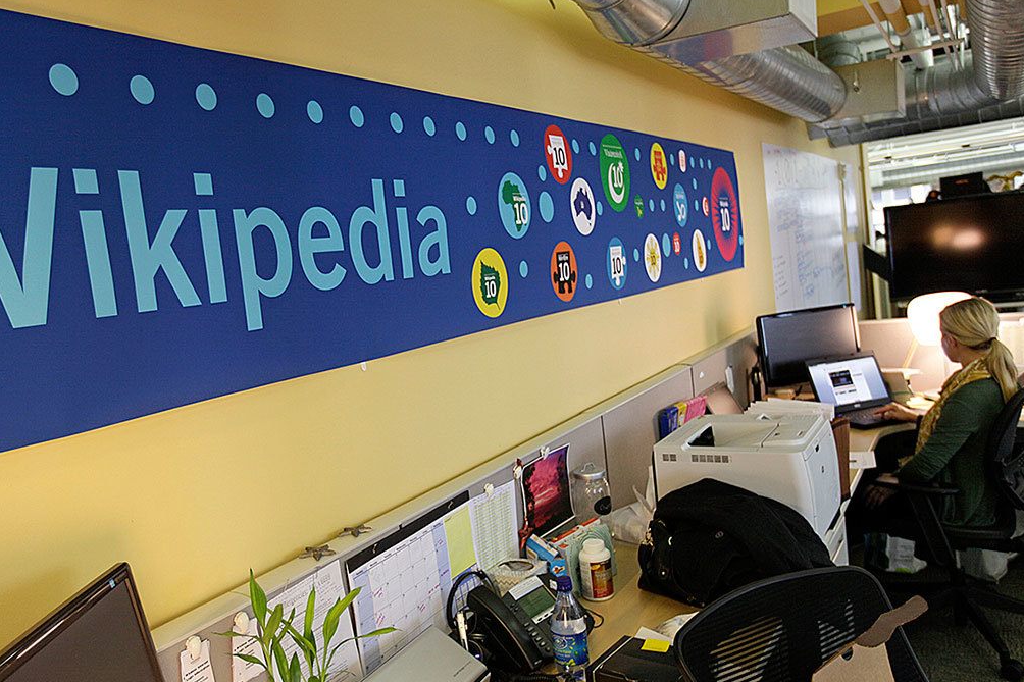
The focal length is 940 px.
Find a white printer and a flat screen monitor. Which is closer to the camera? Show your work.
White printer: at (758, 460), depth ≈ 208.3 cm
Flat screen monitor: at (987, 243), depth ≈ 487.6 cm
Compare the depths: 208.3 < 487.6
Closer to the camera: white printer
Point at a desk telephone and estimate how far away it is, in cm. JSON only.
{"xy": [519, 641], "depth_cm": 170.1}
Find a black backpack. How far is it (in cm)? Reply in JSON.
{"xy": [723, 541], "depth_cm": 189.2}
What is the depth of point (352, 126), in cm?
167.4
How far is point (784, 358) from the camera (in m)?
3.608
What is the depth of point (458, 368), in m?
1.943
